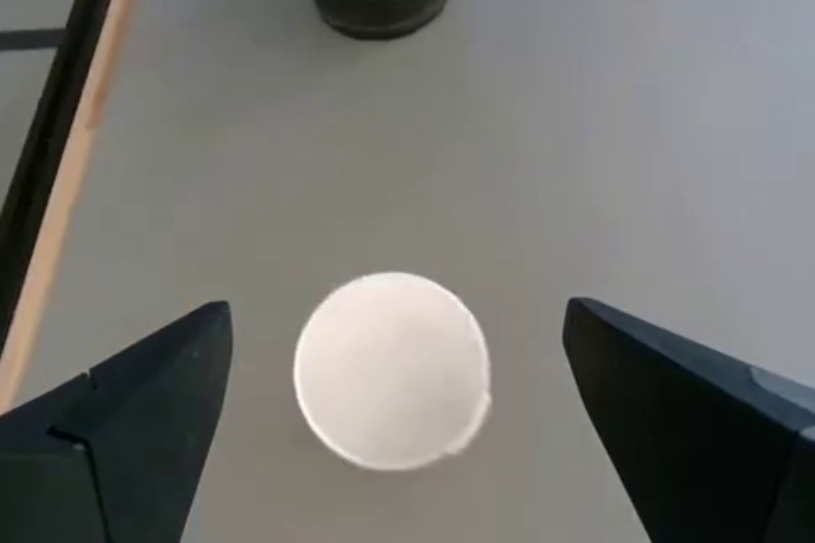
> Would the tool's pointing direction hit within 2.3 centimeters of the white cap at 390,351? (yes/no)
yes
